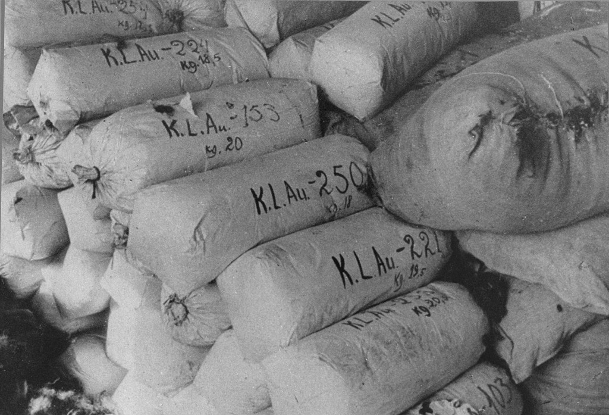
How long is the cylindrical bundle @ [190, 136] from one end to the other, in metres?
0.72
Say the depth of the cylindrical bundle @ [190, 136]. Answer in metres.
2.25
